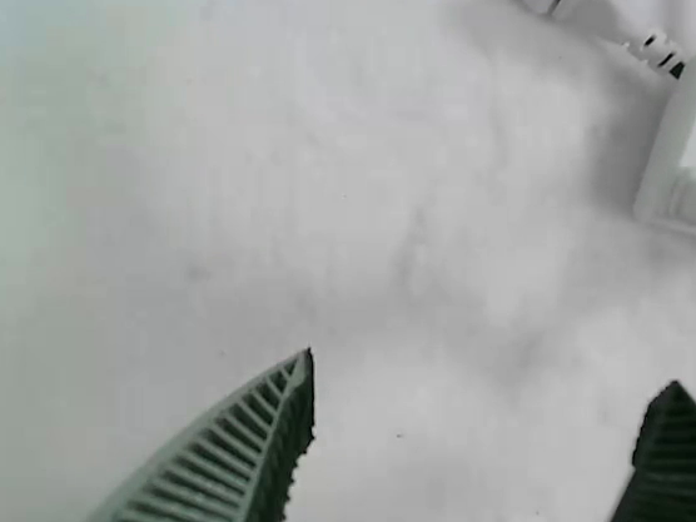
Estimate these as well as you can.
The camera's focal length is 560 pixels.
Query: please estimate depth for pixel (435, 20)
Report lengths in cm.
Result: ~18.4 cm
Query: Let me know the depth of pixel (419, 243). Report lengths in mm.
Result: ~175 mm
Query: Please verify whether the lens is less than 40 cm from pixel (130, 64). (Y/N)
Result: Y
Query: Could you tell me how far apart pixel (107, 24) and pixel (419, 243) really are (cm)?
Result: ~13.2 cm
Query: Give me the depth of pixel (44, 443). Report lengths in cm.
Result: ~18.0 cm
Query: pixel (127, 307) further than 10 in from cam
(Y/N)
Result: N
